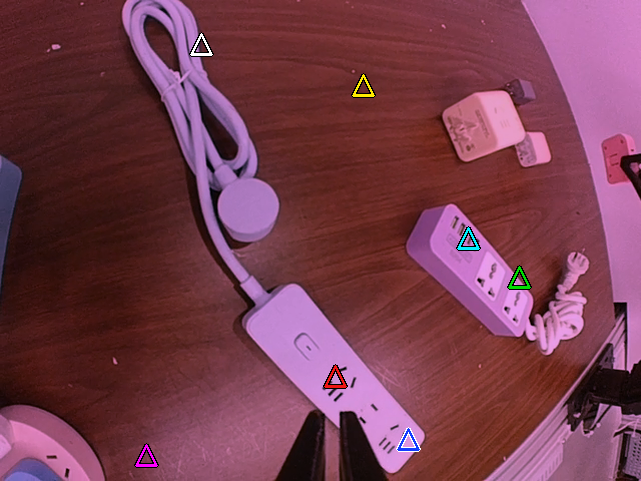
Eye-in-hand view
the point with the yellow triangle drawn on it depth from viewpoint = 0.278 meters.
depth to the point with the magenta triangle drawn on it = 0.177 meters.
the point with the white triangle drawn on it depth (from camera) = 0.218 meters.
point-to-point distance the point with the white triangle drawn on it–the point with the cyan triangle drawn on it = 0.273 meters.
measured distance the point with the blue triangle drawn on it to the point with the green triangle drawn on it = 0.228 meters.
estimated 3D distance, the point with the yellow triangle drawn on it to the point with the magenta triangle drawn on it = 0.342 meters.
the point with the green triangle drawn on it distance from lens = 0.347 meters.
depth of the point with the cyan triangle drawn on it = 0.274 meters.
